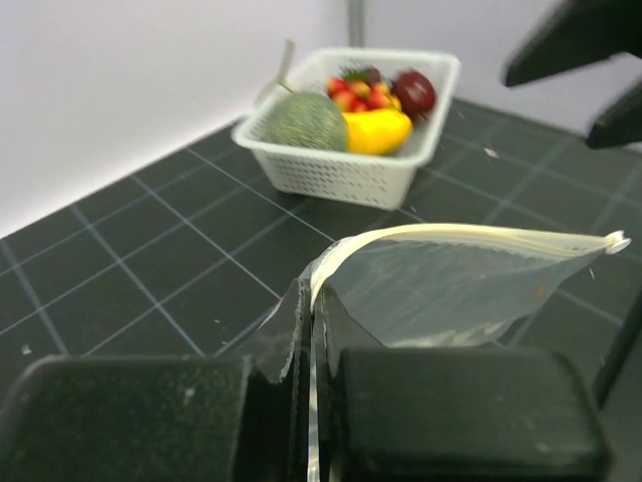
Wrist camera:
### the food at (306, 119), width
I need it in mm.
around 104 millimetres

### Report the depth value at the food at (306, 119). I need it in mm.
around 496 millimetres

